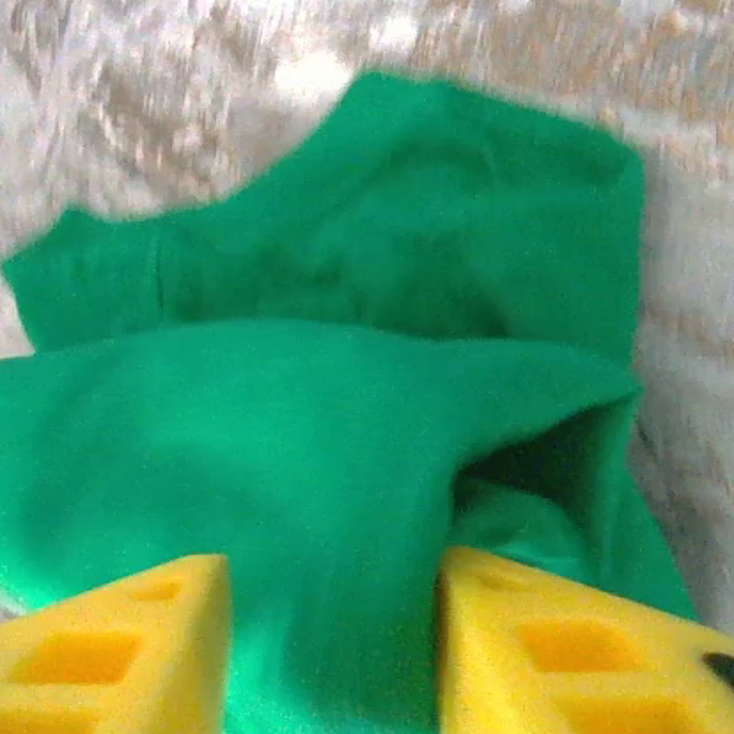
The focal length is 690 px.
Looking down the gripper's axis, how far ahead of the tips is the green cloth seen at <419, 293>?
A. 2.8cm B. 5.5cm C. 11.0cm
C
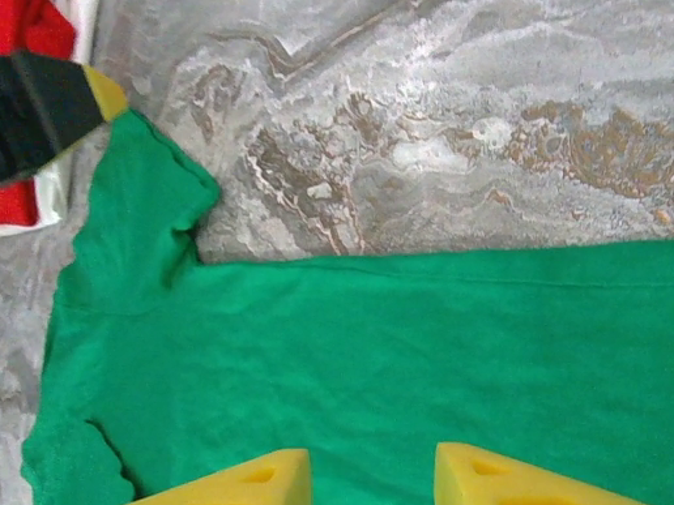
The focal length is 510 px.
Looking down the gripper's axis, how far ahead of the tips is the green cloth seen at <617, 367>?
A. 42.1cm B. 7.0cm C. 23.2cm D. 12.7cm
B
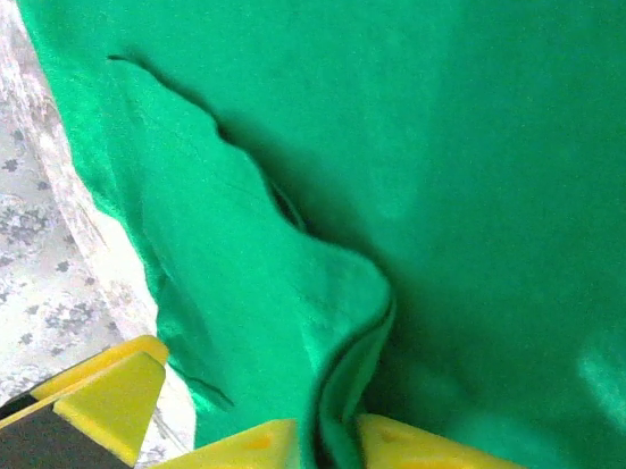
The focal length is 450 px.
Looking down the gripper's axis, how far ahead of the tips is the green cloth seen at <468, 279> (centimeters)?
0.7cm
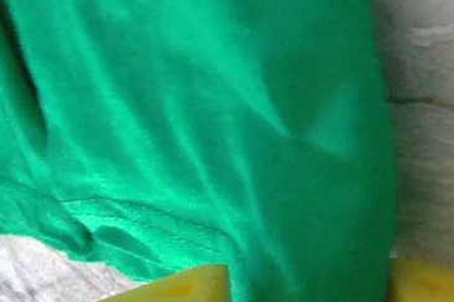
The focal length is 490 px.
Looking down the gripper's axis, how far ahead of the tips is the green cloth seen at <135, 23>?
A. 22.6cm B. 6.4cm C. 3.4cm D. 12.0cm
C
